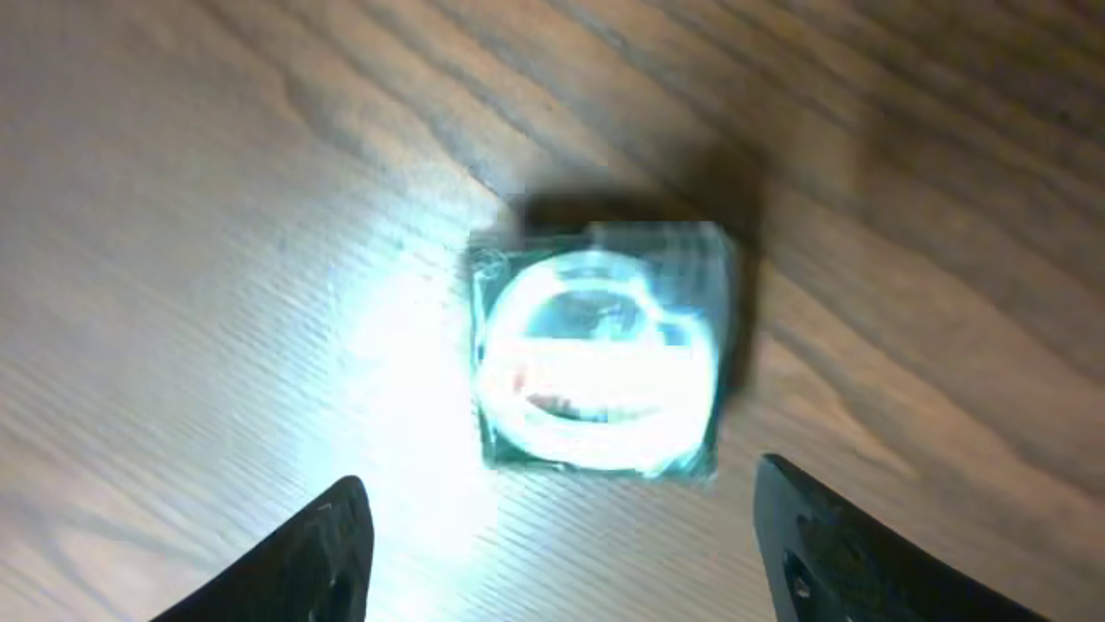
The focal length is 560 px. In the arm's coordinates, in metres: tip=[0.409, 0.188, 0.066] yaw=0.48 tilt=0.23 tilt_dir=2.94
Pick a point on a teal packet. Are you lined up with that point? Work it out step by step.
Teal packet: pixel (605, 304)
Going straight down, the gripper lands at: (582, 393)
Gap right in the picture ≈ 0.004 m
Gap up in the picture ≈ 0.024 m
Picture right, in the arm's axes = (cos(yaw), sin(yaw)) = (cos(0.48), sin(0.48)) = (0.887, 0.462)
Picture up, in the arm's axes = (-sin(yaw), cos(yaw)) = (-0.462, 0.887)
Move = gap right × picture right + gap up × picture up = 0.004 × (0.887, 0.462) + 0.024 × (-0.462, 0.887) = (-0.008, 0.023) m
New position = tip + move = (0.409, 0.188) + (-0.008, 0.023) = (0.401, 0.211) m
Distance to move = √((-0.008)² + 0.023²) = 0.024 m
Lined up (within 0.02 m)? 0.024 ≥ 0.02, so no
